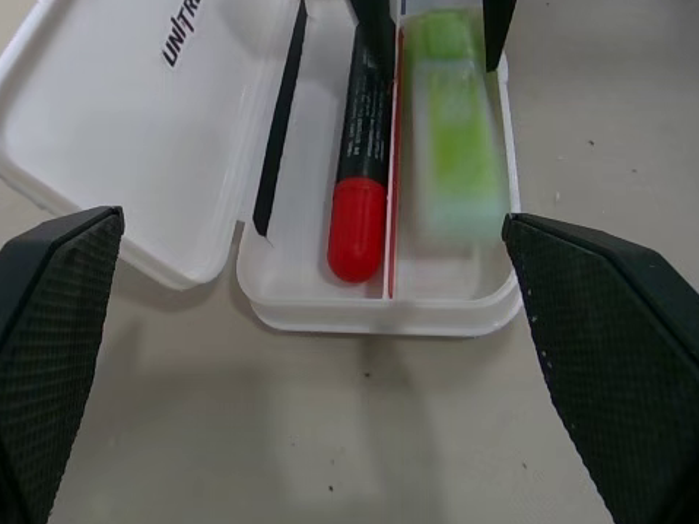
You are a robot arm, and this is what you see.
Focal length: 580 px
- breadth of the green highlighter: 0.026 metres
- gripper opening for the marker: 0.015 metres
- depth reading for the green highlighter: 0.178 metres
